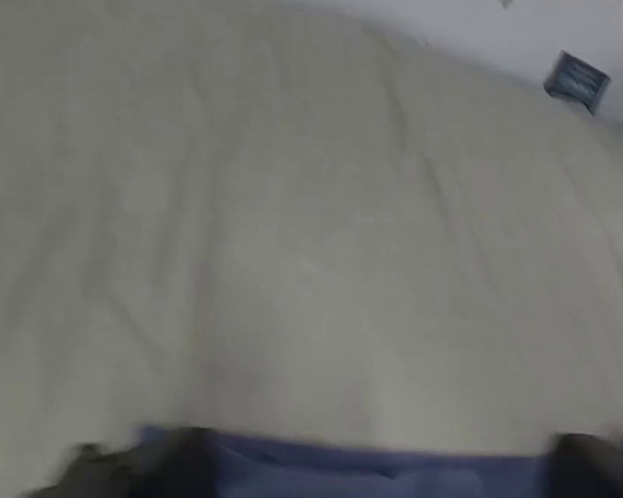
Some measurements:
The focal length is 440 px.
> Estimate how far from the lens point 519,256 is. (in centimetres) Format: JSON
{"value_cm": 41.3}
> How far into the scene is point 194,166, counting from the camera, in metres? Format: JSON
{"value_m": 0.372}
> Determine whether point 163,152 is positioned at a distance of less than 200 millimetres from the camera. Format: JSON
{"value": false}
